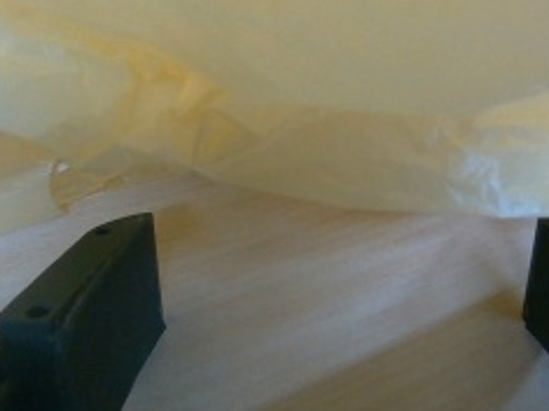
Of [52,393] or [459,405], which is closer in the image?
[52,393]

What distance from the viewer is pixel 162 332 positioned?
0.102 metres

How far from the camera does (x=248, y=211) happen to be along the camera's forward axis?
0.110 m

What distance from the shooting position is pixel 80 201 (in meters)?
0.103

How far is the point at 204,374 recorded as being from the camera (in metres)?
0.100

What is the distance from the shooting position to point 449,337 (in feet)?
0.335

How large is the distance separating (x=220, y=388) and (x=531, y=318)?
6.0 cm

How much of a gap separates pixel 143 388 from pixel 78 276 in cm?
3.8

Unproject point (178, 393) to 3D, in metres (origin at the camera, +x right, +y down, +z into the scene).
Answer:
(-0.019, 0.037, 0.099)

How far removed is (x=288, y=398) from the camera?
9.8 centimetres

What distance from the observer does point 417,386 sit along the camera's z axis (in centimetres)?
9.8

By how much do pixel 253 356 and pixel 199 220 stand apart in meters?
0.029

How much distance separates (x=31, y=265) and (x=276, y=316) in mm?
48

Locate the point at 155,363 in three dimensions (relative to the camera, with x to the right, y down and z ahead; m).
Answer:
(-0.024, 0.031, 0.101)

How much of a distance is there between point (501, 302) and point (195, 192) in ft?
0.221

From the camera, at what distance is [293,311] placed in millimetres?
106

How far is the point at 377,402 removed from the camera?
3.80 inches

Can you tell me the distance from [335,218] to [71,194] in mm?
56

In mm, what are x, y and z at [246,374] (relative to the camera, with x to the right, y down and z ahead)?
(-5, 33, 100)

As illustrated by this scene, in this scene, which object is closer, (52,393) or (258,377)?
(52,393)
